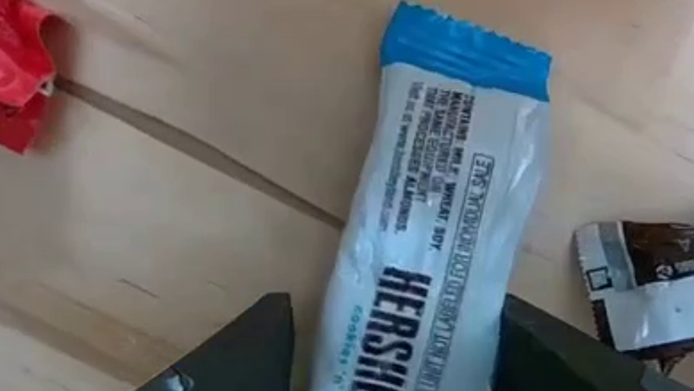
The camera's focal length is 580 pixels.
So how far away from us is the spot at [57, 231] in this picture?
0.108 m.

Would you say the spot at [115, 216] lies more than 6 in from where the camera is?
No.

